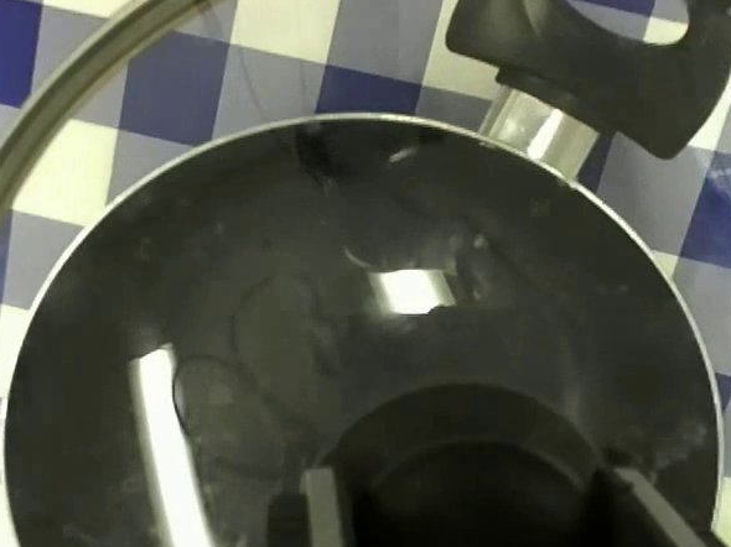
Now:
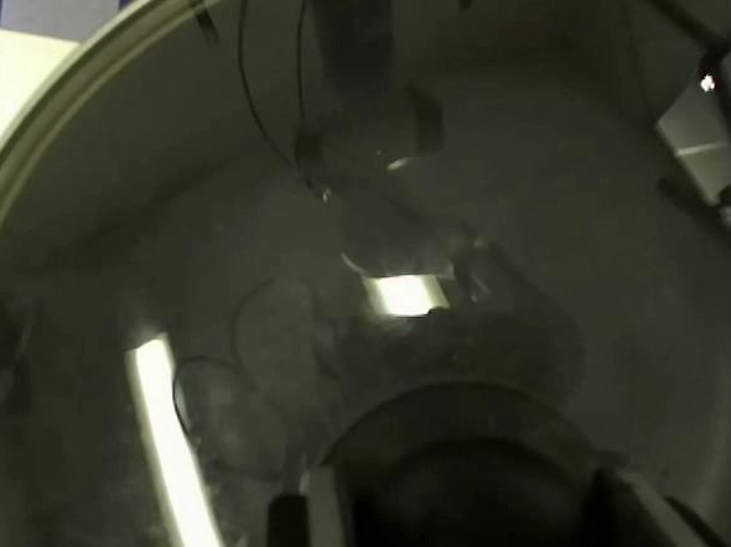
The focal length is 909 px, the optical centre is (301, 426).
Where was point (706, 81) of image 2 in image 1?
hidden
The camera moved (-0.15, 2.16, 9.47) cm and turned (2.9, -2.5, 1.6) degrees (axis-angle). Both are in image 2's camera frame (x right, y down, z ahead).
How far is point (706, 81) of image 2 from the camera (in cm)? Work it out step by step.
Match in image 1: hidden, so can't triangulate
Depth ≈ 18.5 cm
